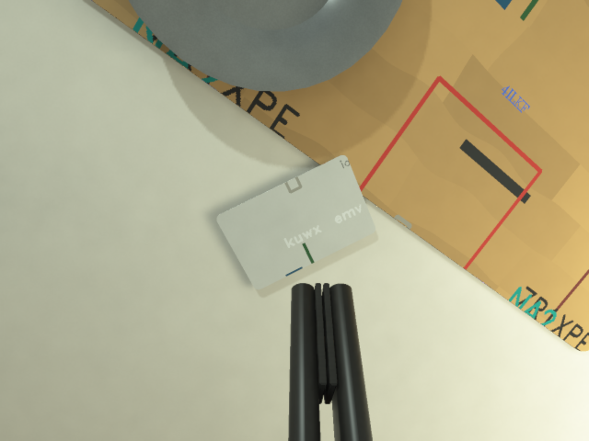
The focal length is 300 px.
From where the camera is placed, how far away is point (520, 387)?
0.246m

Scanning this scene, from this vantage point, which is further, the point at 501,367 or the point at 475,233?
the point at 501,367

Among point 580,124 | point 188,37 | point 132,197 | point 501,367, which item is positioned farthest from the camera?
point 501,367

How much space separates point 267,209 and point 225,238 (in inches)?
1.22

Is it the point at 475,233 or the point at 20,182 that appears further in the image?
the point at 475,233

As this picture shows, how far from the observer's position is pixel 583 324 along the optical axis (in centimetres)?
23.8

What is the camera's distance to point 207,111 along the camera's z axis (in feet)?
0.547

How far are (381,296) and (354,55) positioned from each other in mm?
150

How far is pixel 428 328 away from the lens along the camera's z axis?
0.723ft

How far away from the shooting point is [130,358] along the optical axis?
0.632ft

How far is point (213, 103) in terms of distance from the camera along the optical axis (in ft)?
0.545

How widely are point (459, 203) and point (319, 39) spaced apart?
13.3 cm

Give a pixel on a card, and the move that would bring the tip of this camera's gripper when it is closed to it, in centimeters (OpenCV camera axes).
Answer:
(297, 222), offset (-0.8, -2.9, 6.5)

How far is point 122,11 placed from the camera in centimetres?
14.9

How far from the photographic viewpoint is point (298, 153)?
179 millimetres

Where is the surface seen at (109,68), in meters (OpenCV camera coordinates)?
(-0.095, -0.078, 0.156)

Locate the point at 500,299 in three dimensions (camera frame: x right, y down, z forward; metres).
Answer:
(0.152, 0.059, 0.224)
